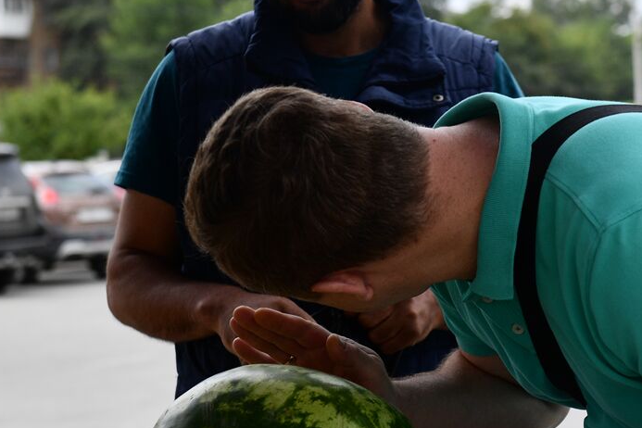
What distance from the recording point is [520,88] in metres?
2.95

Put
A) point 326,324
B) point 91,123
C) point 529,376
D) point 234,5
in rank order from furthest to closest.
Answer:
1. point 234,5
2. point 91,123
3. point 326,324
4. point 529,376

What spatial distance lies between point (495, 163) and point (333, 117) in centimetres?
24

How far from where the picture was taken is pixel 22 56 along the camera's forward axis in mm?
67391

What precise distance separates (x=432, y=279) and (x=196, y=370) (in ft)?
3.72

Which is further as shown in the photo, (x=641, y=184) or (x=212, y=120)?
(x=212, y=120)

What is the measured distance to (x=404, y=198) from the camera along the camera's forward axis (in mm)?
1661

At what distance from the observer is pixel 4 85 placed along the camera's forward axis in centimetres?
6627

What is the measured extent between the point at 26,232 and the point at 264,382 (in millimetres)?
16744

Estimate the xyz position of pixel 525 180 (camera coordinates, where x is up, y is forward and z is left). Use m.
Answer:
(0.04, 1.68, -0.26)

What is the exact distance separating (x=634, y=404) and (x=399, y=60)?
122 cm

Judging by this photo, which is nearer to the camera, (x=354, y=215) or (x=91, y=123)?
(x=354, y=215)

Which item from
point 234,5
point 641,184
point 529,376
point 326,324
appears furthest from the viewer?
point 234,5

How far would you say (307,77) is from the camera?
2728 mm

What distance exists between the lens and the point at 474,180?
174 centimetres

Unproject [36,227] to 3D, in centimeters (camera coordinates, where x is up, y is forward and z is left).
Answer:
(-19, 1822, 382)

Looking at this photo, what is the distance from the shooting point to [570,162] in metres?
1.64

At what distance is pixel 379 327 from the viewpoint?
2.43 metres

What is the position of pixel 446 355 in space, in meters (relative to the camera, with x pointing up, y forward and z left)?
(-0.30, 2.77, -0.26)

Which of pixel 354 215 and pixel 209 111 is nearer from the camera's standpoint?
pixel 354 215

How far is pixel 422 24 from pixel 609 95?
255 feet

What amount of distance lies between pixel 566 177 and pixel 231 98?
1.24m

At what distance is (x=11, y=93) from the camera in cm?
4701
